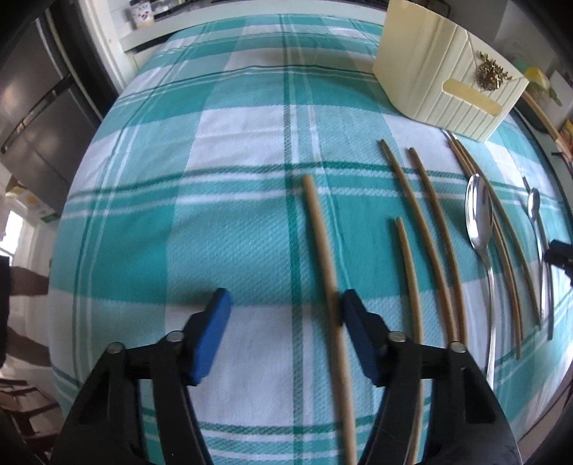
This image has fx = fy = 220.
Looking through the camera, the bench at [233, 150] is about 16.1 cm away.
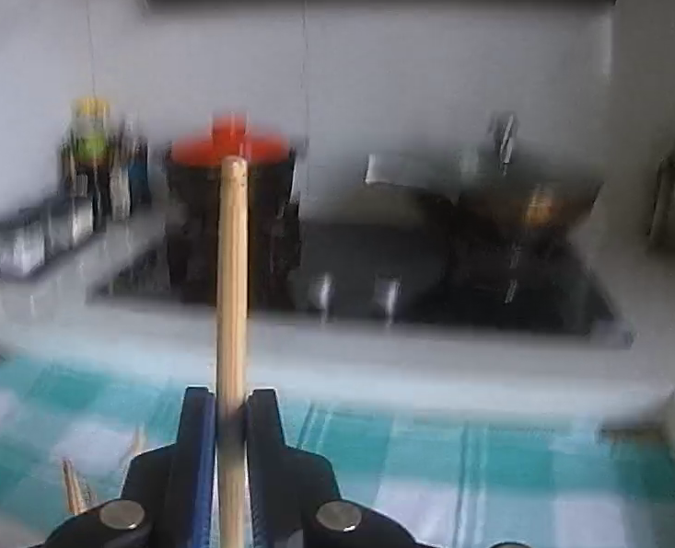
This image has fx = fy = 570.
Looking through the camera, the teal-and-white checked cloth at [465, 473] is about 54.7 cm away.
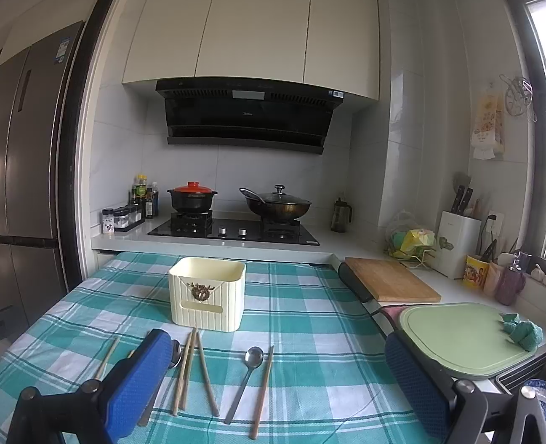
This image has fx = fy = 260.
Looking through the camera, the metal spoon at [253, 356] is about 44.0 cm away.
